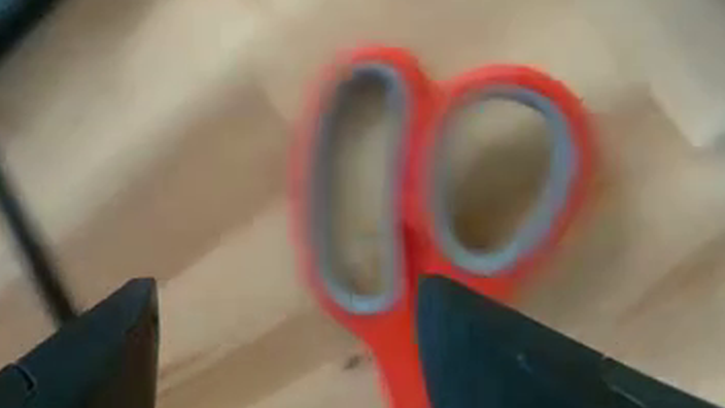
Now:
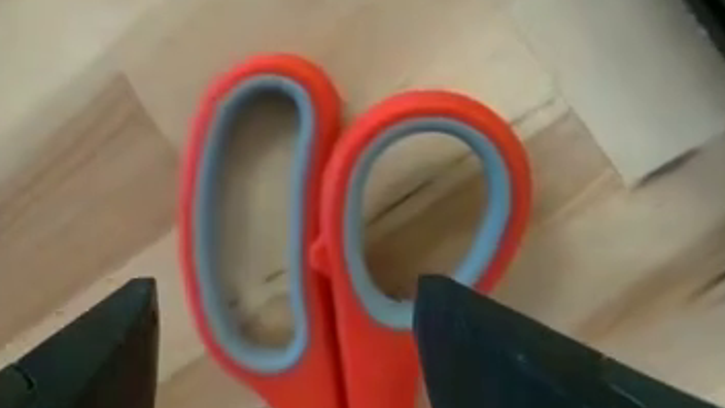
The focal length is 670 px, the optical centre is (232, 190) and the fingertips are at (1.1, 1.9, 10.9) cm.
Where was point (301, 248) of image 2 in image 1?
[395, 205]
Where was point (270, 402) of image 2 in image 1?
[369, 345]
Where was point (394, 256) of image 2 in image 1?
[479, 218]
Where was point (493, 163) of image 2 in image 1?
[560, 128]
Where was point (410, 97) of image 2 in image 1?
[486, 71]
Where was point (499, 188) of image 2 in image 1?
[565, 150]
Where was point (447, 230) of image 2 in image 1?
[527, 193]
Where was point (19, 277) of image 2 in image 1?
[164, 235]
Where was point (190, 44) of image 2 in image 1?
[308, 42]
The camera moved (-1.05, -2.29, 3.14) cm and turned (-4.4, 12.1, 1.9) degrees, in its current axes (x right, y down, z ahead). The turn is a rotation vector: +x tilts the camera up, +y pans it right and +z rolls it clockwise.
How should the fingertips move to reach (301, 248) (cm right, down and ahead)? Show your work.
Match in image 1: (395, 205)
Lens distortion: small
Without the rotation = (395, 205) rotated by (4.4, -12.1, -1.9) degrees = (250, 151)
Shift in y = 151 - 248 = -97 px
Pixels from centre = 151 - 190 = -39 px
Depth = (focal length · move down - pixels from centre · move ahead) / shift = (670 · (-2.29) - (-39) · 3.14) / (-97) = (-1534.3 - (-122.46)) / (-97) = -1411.84 / (-97) = 14.6 cm
Right of the camera = (x - centre x) · depth / focal length = (301 - 232) · 14.6 / 670 = 1.5 cm
Down from the camera = (y - centre y) · depth / focal length = (248 - 190) · 14.6 / 670 = 1.3 cm
From the fingertips = (right, down, depth) - fingertips = (1.5, 1.3, 14.6) - (1.1, 1.9, 10.9) = (0.4, -0.6, 3.7) cm
Between the fingers? no
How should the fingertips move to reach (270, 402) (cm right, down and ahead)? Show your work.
Match in image 1: (369, 345)
Lens distortion: small
Without the rotation = (369, 345) rotated by (4.4, -12.1, -1.9) degrees = (229, 287)
Shift in y = 287 - 402 = -115 px
Pixels from centre = 287 - 190 = 97 px
Depth = (focal length · move down - pixels from centre · move ahead) / shift = (670 · (-2.29) - 97 · 3.14) / (-115) = (-1534.3 - 304.58) / (-115) = -1838.88 / (-115) = 16.0 cm
Right of the camera = (x - centre x) · depth / focal length = (270 - 232) · 16.0 / 670 = 0.9 cm
Down from the camera = (y - centre y) · depth / focal length = (402 - 190) · 16.0 / 670 = 5.1 cm
From the fingertips = (right, down, depth) - fingertips = (0.9, 5.1, 16.0) - (1.1, 1.9, 10.9) = (-0.2, 3.2, 5.1) cm
Between the fingers? no
